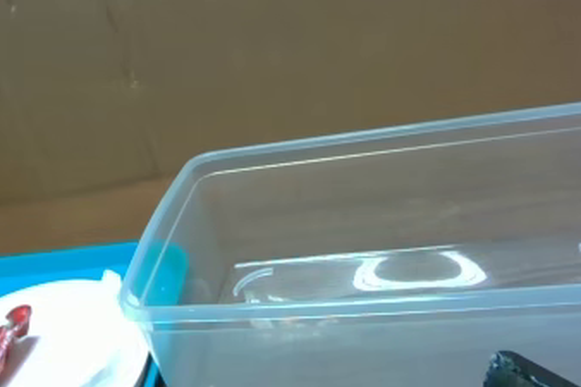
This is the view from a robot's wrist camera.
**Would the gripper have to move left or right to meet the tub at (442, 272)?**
right

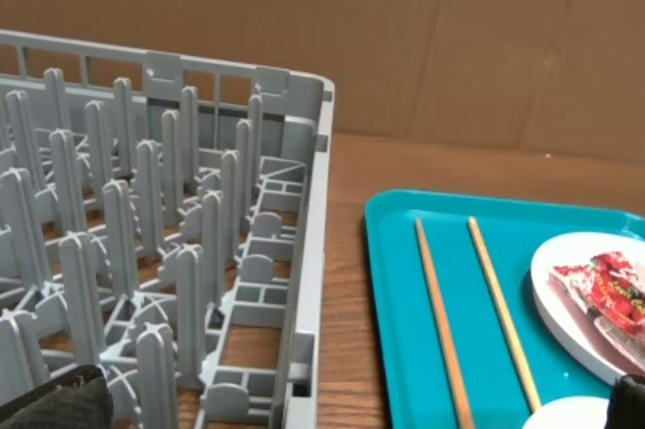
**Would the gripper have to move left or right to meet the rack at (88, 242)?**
left

